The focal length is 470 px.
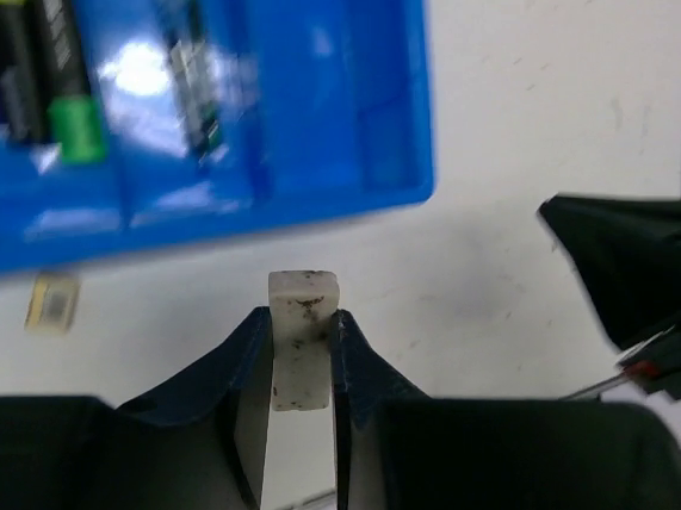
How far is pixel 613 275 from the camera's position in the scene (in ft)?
0.72

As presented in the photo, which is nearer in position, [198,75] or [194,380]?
[194,380]

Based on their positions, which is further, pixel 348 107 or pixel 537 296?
pixel 537 296

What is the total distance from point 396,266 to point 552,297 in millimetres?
173

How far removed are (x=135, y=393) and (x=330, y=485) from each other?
0.588 feet

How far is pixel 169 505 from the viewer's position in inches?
2.29

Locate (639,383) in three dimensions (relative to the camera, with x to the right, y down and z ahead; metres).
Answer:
(0.128, 0.055, 0.203)

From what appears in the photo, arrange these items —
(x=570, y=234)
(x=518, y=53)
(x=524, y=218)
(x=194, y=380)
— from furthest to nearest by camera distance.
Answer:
(x=524, y=218), (x=518, y=53), (x=570, y=234), (x=194, y=380)

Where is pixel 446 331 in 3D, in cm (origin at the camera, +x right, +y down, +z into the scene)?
(9.1, 6.6, 40.4)

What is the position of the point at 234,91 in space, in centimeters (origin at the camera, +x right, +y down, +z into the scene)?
(-6.9, -10.6, 30.2)

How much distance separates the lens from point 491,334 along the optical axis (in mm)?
424

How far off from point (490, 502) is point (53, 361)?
0.33m

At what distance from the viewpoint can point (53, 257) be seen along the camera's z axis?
207 millimetres

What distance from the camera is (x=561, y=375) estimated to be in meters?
0.47

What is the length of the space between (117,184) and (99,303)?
0.08 m

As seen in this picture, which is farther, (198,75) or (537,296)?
(537,296)

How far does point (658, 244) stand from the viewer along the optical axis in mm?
190

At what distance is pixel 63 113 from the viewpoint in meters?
0.25

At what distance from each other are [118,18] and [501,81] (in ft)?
0.93

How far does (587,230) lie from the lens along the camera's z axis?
0.22 m

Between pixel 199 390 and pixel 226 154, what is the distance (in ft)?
0.81

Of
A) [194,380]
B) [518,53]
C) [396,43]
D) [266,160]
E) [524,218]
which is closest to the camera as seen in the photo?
[194,380]

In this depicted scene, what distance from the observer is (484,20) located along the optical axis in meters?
0.37
